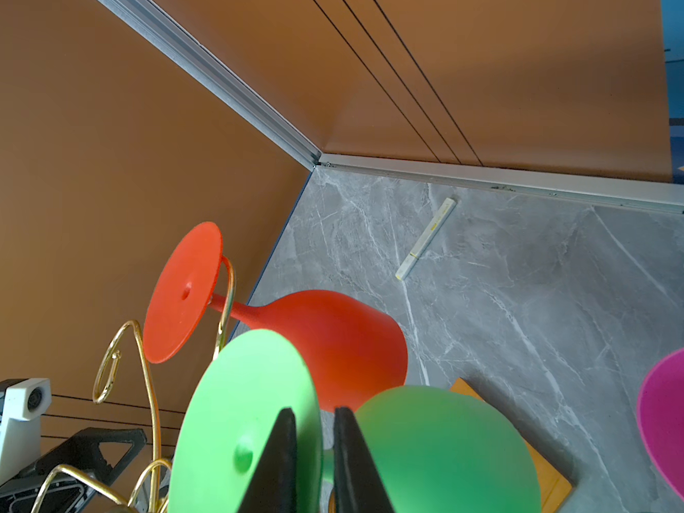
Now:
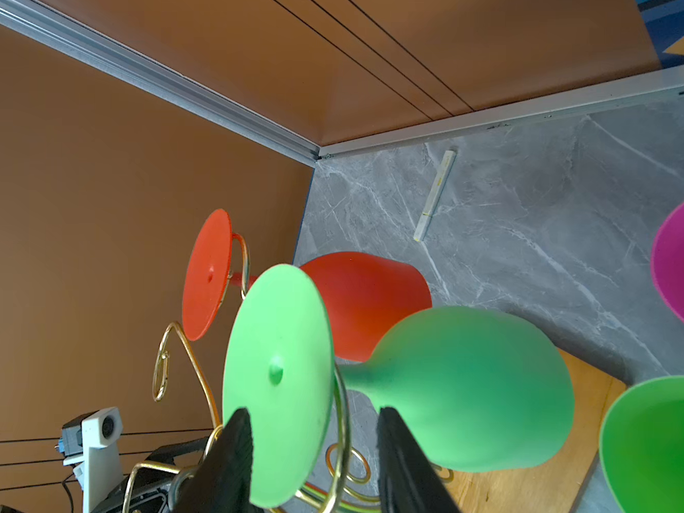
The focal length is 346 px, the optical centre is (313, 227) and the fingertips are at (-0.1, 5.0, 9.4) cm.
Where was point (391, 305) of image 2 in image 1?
[370, 361]
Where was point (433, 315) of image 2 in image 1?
[417, 396]
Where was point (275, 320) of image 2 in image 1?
[251, 396]
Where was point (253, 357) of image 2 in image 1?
[219, 433]
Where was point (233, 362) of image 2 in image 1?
[194, 430]
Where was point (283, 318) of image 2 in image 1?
[261, 397]
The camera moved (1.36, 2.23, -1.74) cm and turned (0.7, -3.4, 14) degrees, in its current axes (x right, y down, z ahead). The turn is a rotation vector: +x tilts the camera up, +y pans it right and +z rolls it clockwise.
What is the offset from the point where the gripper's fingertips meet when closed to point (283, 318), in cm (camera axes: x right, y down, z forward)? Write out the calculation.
In image 1: (261, 397)
Lens distortion: small
Corrected for the turn = (261, 397) rotated by (-0.7, 3.4, -14) degrees = (325, 407)
Shift in y = 407 - 318 = 89 px
Pixels from centre = 407 - 227 = 180 px
Depth = (focal length × move down - pixels from centre × move ahead) / shift = (346 × 2.23 - 180 × (-1.74)) / 89 = (771.58 - (-313.2)) / 89 = 1084.78 / 89 = 12.2 cm
Right of the camera ≈ -1.1 cm
Down from the camera ≈ 3.0 cm
Offset = (right, down, depth) - fingertips = (-1.1, 3.0, 12.2) - (-0.1, 5.0, 9.4) = (-1.0, -2.0, 2.8) cm
If I closed now, would that point be between the fingertips? no
